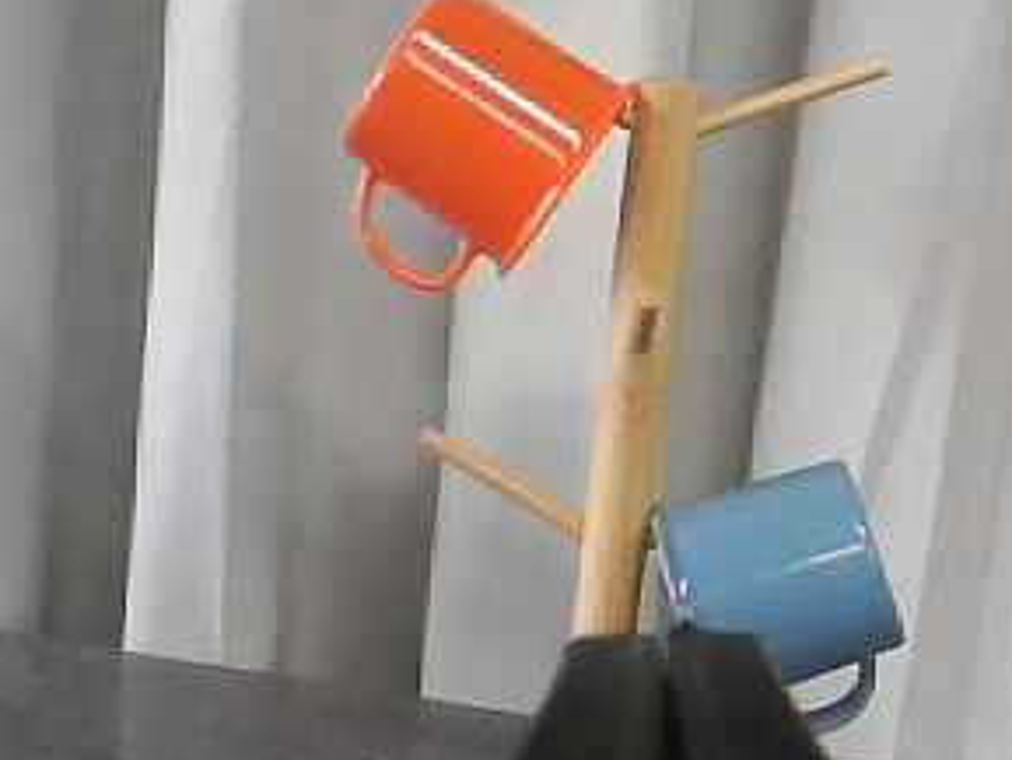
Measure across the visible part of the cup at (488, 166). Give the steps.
Physical span ≈ 6.8 cm
Endpoints: (370, 87), (553, 209)
Span in pixels = sqrt((553 - 370)^2 + (209 - 87)^2) = 220 px
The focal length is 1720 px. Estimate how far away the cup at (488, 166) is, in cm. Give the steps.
Depth = focal length * physical span / span in pixels = 1720 * 6.8 / 220 = 53.2 cm
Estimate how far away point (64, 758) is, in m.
0.672
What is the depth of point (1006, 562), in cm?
71.1
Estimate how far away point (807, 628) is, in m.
0.554
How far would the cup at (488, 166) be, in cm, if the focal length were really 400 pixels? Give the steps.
Depth = focal length * physical span / span in pixels = 400 * 6.8 / 220 = 12.4 cm
